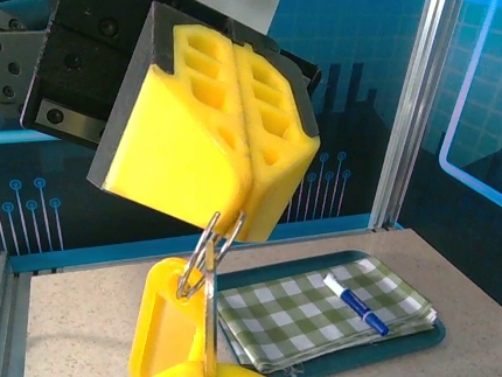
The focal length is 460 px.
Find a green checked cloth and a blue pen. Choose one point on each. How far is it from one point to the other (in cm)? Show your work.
Green checked cloth: at (281, 323), depth ≈ 64.2 cm
Blue pen: at (349, 298), depth ≈ 67.9 cm
Offset across the image ≈ 11.1 cm
Depth offset = 67.9 - 64.2 = 3.7 cm
Total distance = √(offset across the image² + depth offset²) = √(11.1² + 3.7²) = 11.7 cm
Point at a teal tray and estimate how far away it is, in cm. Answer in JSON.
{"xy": [357, 356], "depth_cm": 60.1}
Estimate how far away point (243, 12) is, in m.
0.161
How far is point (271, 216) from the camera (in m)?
0.116
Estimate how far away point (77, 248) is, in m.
0.813
